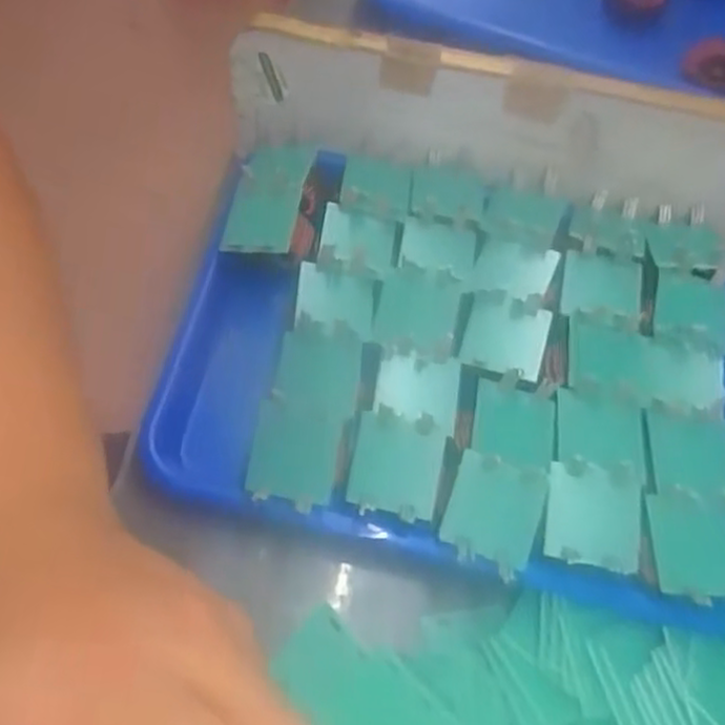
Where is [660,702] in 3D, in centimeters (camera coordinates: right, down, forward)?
(13.9, 15.7, 41.8)

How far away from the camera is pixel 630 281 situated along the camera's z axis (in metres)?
0.483

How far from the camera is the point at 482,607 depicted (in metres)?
0.439

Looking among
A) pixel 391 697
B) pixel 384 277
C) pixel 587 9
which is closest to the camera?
pixel 391 697

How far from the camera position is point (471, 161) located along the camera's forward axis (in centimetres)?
51.3

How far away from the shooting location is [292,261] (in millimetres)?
492

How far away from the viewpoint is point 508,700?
1.379 ft

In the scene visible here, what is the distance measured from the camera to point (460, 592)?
17.52 inches

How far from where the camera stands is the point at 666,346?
47.3 centimetres

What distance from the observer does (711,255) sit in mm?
495

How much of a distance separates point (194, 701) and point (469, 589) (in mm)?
277

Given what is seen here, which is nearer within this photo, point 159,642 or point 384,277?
point 159,642

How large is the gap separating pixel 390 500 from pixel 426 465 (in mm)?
25

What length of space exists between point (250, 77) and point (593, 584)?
0.353 meters

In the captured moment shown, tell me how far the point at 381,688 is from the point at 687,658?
0.152 metres

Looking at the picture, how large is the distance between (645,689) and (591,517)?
0.081 meters

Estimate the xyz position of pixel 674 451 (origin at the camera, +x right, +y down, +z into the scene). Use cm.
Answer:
(16.4, 4.3, 44.6)

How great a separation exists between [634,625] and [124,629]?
1.006ft

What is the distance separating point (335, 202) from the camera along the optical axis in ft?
1.617

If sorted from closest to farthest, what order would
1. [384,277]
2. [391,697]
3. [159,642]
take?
[159,642] < [391,697] < [384,277]

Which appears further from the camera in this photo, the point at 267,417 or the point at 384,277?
the point at 384,277

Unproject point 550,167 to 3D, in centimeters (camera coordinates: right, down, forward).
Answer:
(11.9, -12.7, 50.2)

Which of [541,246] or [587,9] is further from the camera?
[587,9]
